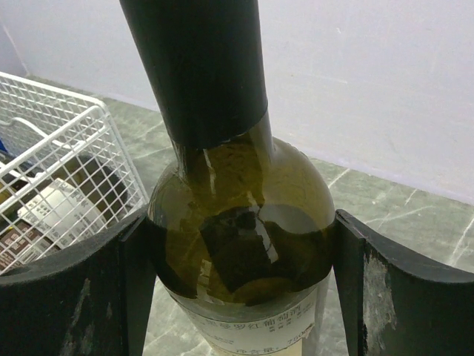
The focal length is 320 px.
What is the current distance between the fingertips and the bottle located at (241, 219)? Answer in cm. 4.9
